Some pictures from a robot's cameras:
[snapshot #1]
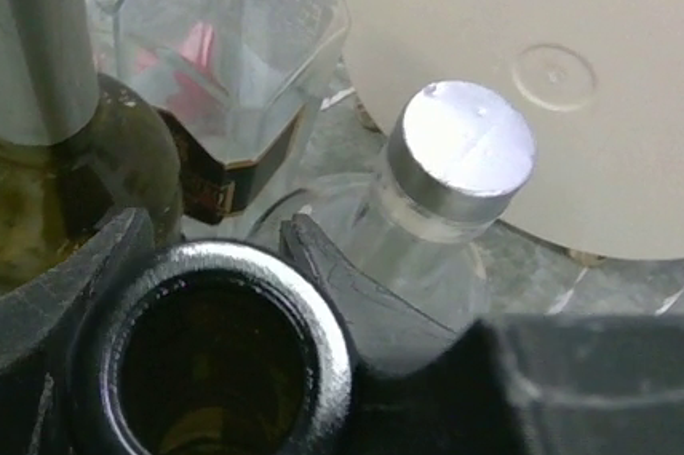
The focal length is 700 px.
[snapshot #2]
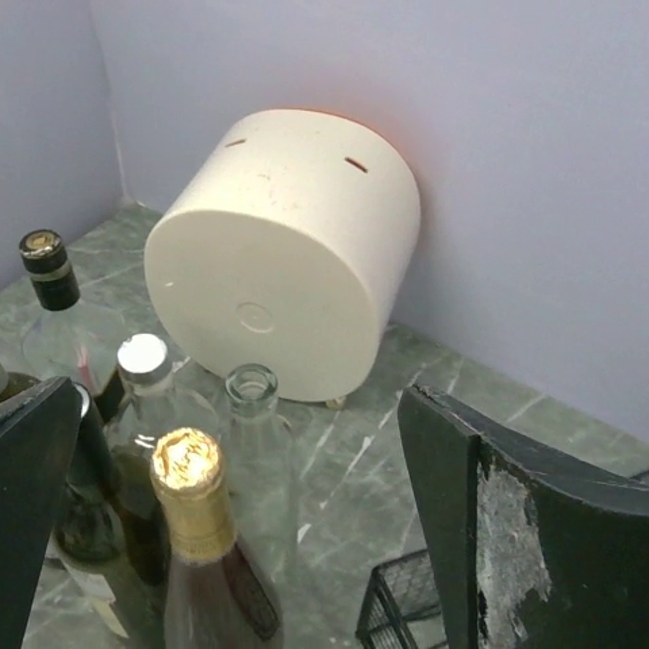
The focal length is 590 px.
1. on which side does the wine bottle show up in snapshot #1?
Left.
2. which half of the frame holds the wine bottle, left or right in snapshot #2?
Left.
